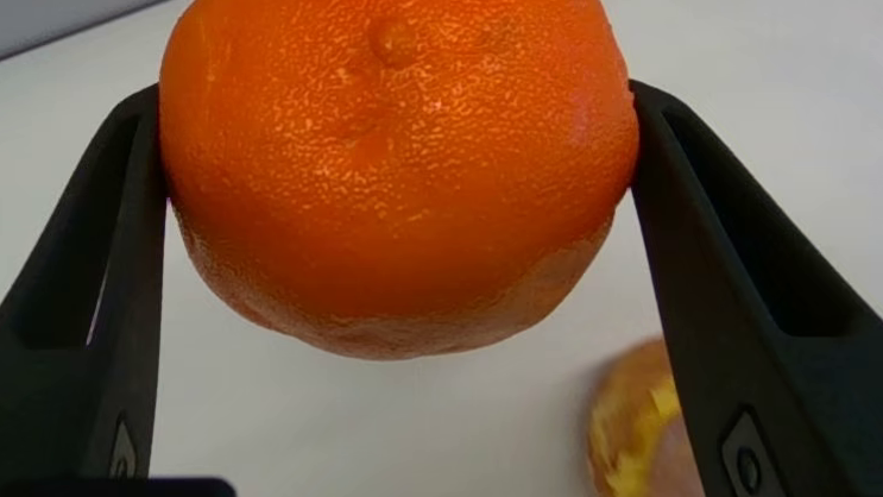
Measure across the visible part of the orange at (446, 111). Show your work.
True size ≈ 6.2 cm
Edge pixels: (164, 165), (626, 78)
Size in pixels = √((626 - 164)² + (165 - 78)²) = 470 px
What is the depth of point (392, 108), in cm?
8.6
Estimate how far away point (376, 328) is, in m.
0.095
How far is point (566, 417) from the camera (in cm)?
25.9
